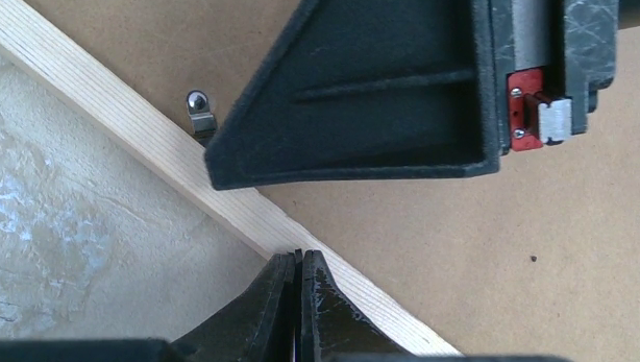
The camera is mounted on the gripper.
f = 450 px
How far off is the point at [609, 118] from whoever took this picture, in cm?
22.8 cm
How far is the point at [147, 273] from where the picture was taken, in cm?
15.2 cm
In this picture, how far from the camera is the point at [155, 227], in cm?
15.5 cm
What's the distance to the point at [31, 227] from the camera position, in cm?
14.2 cm
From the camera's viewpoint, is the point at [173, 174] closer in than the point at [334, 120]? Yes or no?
No
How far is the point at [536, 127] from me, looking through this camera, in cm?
9.9 cm
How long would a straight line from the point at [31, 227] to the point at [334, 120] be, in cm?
10.4 cm
